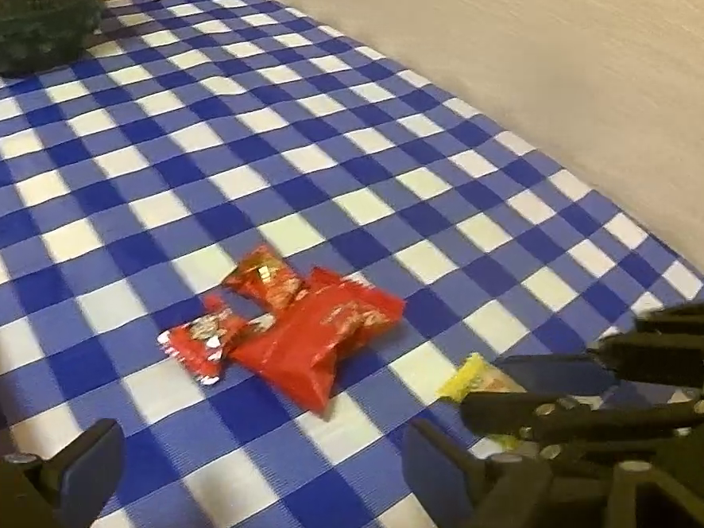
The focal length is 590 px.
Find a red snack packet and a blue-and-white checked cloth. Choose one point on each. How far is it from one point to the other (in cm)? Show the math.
Red snack packet: at (261, 275), depth ≈ 28.9 cm
Blue-and-white checked cloth: at (63, 214), depth ≈ 33.4 cm
Offset across the image ≈ 12.3 cm
Depth offset = 33.4 − 28.9 = 4.5 cm
Straight-line distance = √(offset across the image² + depth offset²) = √(12.3² + 4.5²) = 13.1 cm
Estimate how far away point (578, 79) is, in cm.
38.4
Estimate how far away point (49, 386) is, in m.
0.253
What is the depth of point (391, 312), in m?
0.267
